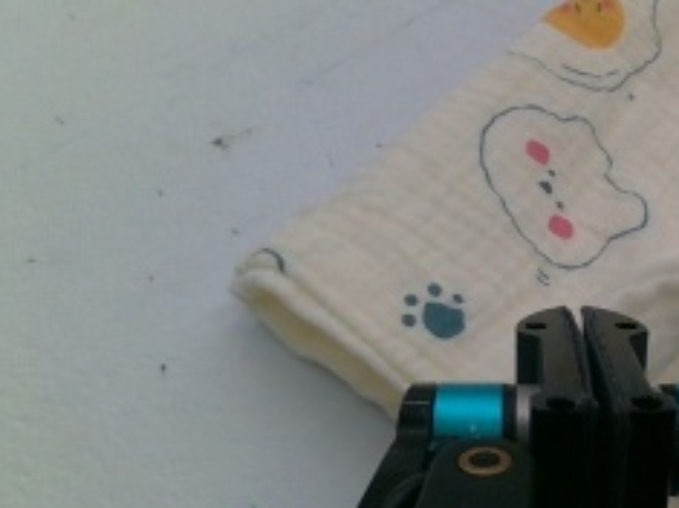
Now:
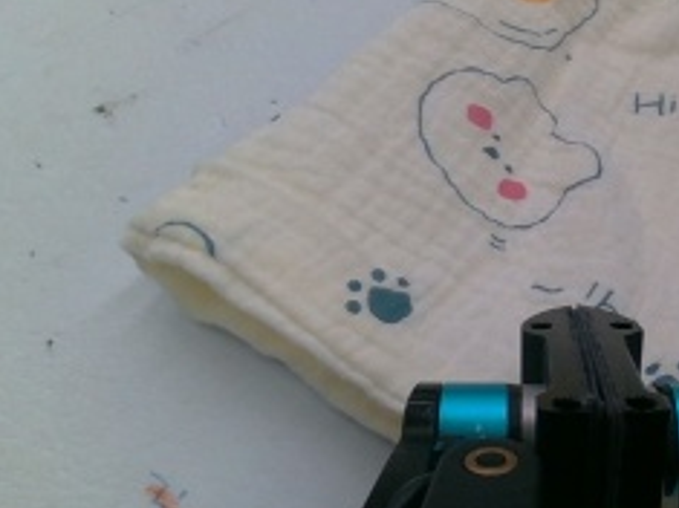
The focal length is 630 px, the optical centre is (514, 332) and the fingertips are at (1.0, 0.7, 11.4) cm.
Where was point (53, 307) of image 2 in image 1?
[167, 332]
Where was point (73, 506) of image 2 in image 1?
out of view
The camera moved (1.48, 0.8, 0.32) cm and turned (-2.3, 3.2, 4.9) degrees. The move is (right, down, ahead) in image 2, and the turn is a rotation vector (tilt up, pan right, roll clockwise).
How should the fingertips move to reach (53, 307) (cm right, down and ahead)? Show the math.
In image 1: (167, 332)
Lens distortion: small
Without the rotation = (167, 332) rotated by (2.3, -3.2, -4.9) degrees = (120, 338)
Parallax in x = 120 - 53 = 67 px
Pixels from centre = 120 - 514 = -394 px
Depth = (focal length * move right - pixels from centre * move ahead) / parallax = (630 * 1.48 - (-394) * 0.32) / 67 = (932.4 - (-126.08)) / 67 = 1058.48 / 67 = 15.8 cm
Right of the camera = (x - centre x) * depth / focal length = (53 - 514) * 15.8 / 630 = -11.6 cm
Down from the camera = (y - centre y) * depth / focal length = (307 - 332) * 15.8 / 630 = -0.6 cm
From the fingertips = (right, down, depth) - fingertips = (-11.6, -0.6, 15.8) - (1.0, 0.7, 11.4) = (-12.6, -1.3, 4.4) cm
Between the fingers? no
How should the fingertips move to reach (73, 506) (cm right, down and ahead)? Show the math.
In image 1: out of view, so can't triangulate
Depth ~ 12.7 cm
Right of the camera = (x - centre x) * depth / focal length = (73 - 514) * 12.7 / 630 = -8.9 cm
Down from the camera = (y - centre y) * depth / focal length = (506 - 332) * 12.7 / 630 = 3.5 cm
From the fingertips = (right, down, depth) - fingertips = (-8.9, 3.5, 12.7) - (1.0, 0.7, 11.4) = (-9.9, 2.8, 1.3) cm
Between the fingers? no
